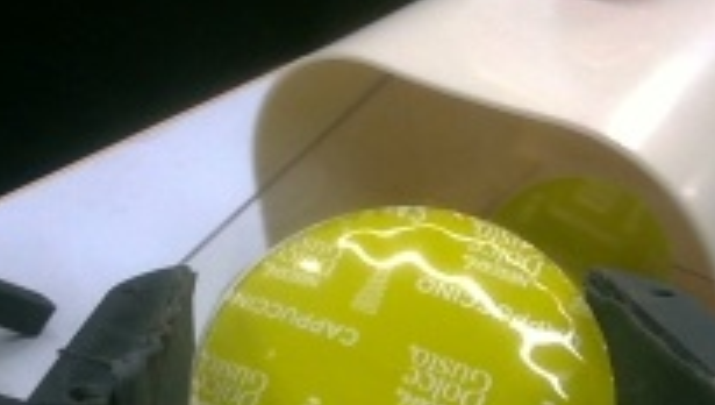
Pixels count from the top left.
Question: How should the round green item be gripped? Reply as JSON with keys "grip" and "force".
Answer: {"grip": "by opposite sides of its rim", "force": "gentle"}

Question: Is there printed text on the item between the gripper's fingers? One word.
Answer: Yes

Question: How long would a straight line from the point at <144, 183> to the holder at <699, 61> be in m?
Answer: The distance from the point at <144, 183> to the holder at <699, 61> is 0.410 m.

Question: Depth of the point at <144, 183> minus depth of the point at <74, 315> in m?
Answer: The difference in camera distance, the point at <144, 183> minus the point at <74, 315>, is 0.107 m.

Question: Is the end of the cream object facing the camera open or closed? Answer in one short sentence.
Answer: The end facing the camera is open.

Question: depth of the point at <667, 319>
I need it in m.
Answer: The depth of the point at <667, 319> is 0.085 m.

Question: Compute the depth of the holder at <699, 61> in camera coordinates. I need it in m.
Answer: The camera depth at the holder at <699, 61> is 0.164 m.

